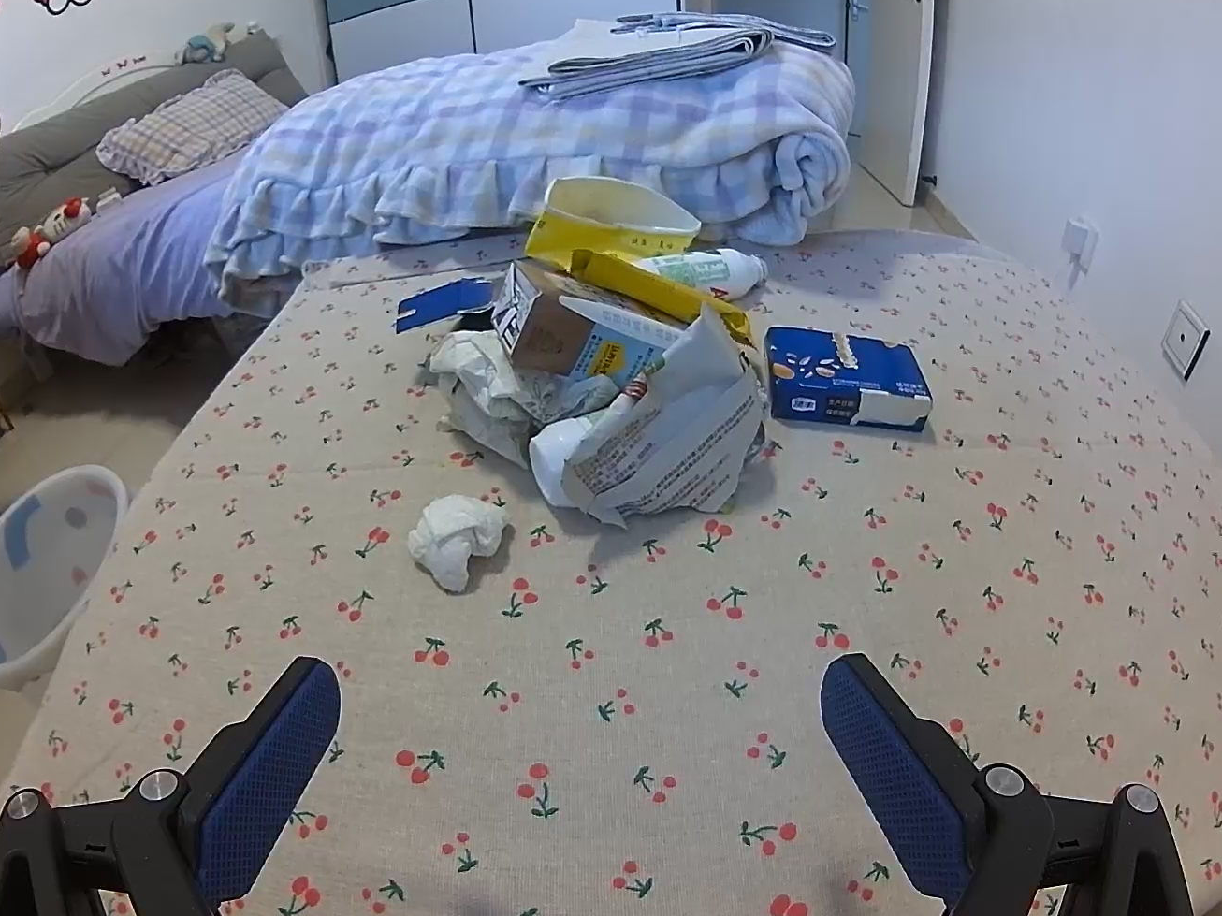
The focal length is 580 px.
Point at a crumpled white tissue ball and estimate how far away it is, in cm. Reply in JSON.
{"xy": [456, 538], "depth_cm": 22.4}
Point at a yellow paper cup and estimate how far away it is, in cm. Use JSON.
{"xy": [613, 216], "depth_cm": 39.9}
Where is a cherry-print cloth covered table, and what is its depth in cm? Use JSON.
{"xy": [674, 680], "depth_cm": 19.5}
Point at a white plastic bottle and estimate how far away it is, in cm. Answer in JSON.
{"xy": [701, 269], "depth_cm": 36.8}
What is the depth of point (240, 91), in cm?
137.0
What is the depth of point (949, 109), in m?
1.326
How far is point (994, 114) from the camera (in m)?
1.050
